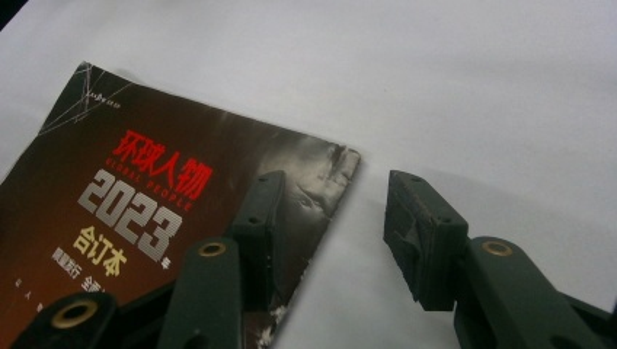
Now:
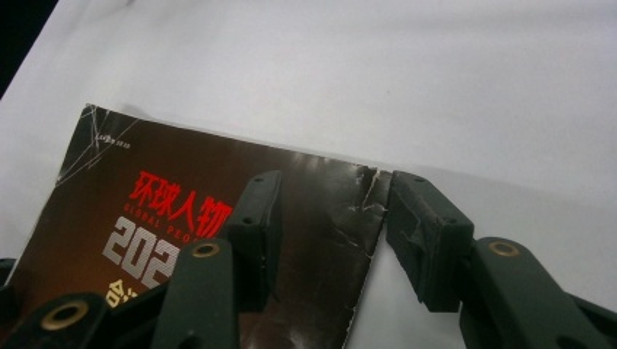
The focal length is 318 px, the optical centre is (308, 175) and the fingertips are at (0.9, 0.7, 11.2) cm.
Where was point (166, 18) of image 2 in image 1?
out of view
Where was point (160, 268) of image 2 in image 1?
[136, 218]
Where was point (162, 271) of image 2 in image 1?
[137, 221]
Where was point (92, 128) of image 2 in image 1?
[84, 85]
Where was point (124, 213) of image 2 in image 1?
[105, 166]
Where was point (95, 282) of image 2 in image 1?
[67, 228]
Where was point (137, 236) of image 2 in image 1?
[115, 188]
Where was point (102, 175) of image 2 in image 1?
[88, 129]
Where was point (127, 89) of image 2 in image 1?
[126, 55]
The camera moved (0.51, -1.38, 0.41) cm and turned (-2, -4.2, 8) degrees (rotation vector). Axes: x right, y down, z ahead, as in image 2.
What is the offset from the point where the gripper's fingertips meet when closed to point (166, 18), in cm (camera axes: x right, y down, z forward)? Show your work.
Same point in image 1: out of view, so can't triangulate
Depth by eye ≈ 23.6 cm
Right of the camera ≈ -10.6 cm
Down from the camera ≈ -11.8 cm
From the fingertips = (right, down, depth) - fingertips = (-10.6, -11.8, 23.6) - (0.9, 0.7, 11.2) = (-11.5, -12.5, 12.4) cm
Between the fingers? no
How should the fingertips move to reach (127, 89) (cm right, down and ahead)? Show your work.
Same point in image 1: (126, 55)
Lens distortion: small
Without the rotation = (126, 55) rotated by (2, 4.2, -8) degrees = (139, 72)
Disparity in y = 72 - 89 = -17 px
Pixels from centre = 72 - 175 = -103 px
Depth = (focal length * move down - pixels from centre * move ahead) / disparity = (318 * (-1.38) - (-103) * 0.41) / (-17) = (-438.84 - (-42.23)) / (-17) = -396.61 / (-17) = 23.3 cm
Right of the camera = (x - centre x) * depth / focal length = (127 - 308) * 23.3 / 318 = -13.3 cm
Down from the camera = (y - centre y) * depth / focal length = (89 - 175) * 23.3 / 318 = -6.3 cm
From the fingertips = (right, down, depth) - fingertips = (-13.3, -6.3, 23.3) - (0.9, 0.7, 11.2) = (-14.2, -7.0, 12.1) cm
Between the fingers? no
